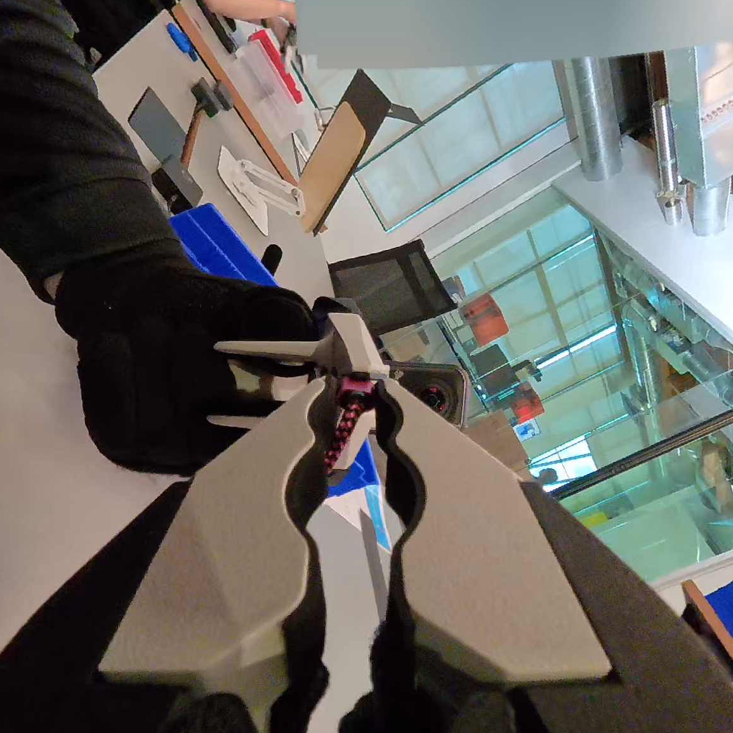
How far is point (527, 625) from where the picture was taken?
6.5cm

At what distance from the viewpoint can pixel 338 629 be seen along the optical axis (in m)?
0.52

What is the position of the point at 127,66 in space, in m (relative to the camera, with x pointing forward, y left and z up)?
(0.957, 0.412, 0.502)

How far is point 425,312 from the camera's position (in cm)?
178.1

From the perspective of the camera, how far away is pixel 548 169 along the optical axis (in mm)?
5336

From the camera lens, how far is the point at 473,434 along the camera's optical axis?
152.40 inches

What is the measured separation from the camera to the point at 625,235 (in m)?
4.41

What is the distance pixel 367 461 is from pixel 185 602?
1.812ft

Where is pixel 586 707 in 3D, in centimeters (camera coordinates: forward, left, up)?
(5.5, -2.6, -4.0)

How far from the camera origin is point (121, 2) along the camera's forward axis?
183.6cm

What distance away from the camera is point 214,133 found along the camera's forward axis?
1.29m

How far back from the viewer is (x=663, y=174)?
13.129 ft

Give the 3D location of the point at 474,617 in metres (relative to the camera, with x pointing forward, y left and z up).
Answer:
(0.066, -0.015, -0.035)
